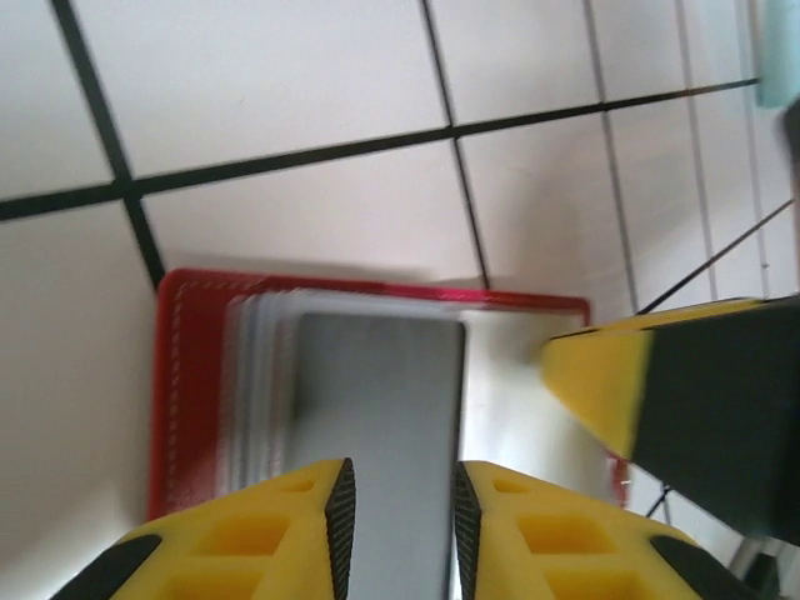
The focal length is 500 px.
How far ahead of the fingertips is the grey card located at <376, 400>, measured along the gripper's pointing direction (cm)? Close to 3.7 cm.
